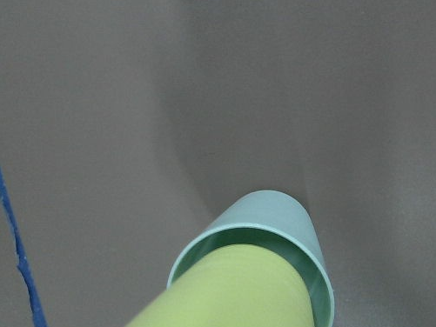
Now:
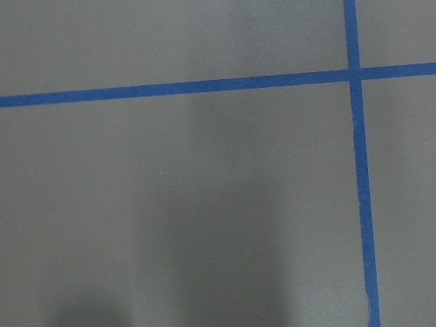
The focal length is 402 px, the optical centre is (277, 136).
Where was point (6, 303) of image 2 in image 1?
[120, 129]
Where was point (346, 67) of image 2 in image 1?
out of view
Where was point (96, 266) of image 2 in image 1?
[231, 64]
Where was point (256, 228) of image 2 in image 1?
out of view
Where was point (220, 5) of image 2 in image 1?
out of view
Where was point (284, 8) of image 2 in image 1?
out of view
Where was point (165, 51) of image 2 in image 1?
out of view
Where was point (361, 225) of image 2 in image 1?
out of view
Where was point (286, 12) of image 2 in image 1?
out of view
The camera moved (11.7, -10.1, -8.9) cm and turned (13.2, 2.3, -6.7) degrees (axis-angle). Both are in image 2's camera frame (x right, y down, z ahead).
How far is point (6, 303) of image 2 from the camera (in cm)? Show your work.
Same point in image 1: (120, 129)
Lens distortion: small
Corrected for the turn = (120, 129) rotated by (-13.2, -2.3, 6.7) degrees = (95, 203)
Shift in y = 203 - 303 = -100 px
Pixels from centre = 203 - 136 = 67 px
Depth = (focal length · move down - pixels from centre · move ahead) / shift = (402 · (-10.1) - 67 · (-8.9)) / (-100) = (-4060.2 - (-596.3)) / (-100) = -3463.9 / (-100) = 34.6 cm
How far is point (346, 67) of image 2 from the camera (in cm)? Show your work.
Same point in image 1: out of view, so can't triangulate
Depth ≈ 33.9 cm
